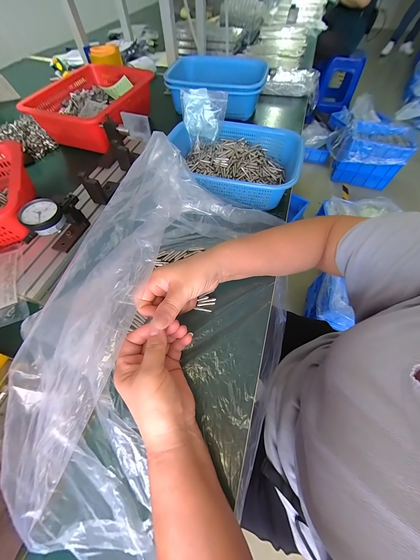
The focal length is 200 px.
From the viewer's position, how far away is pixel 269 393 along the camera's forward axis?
16.53 inches

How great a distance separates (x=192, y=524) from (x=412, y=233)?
0.350 m

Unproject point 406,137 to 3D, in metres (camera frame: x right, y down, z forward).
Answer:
(1.292, -0.938, 1.338)

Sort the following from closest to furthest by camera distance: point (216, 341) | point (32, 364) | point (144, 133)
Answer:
point (32, 364)
point (216, 341)
point (144, 133)

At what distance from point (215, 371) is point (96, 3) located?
5.149 ft

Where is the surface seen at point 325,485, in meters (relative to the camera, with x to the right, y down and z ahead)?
(0.108, 0.194, 0.192)

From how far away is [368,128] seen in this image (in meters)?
1.395

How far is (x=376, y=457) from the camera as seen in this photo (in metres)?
0.163

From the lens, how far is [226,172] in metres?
0.423

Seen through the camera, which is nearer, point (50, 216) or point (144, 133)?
point (50, 216)

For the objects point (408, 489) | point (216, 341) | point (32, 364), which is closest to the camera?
point (408, 489)

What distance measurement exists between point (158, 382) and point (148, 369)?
0.052ft

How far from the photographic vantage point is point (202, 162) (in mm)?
442

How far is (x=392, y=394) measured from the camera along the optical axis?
0.578 feet

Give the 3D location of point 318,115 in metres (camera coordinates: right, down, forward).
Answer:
(0.948, -1.442, 1.789)

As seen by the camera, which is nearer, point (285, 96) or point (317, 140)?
point (285, 96)

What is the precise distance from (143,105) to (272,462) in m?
0.932

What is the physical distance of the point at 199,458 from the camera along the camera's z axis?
0.200 m

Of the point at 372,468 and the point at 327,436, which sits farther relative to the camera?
the point at 327,436

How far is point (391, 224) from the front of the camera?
0.245m

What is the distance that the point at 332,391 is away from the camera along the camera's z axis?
0.235m

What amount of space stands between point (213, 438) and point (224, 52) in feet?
4.213

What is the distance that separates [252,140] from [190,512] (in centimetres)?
60.7
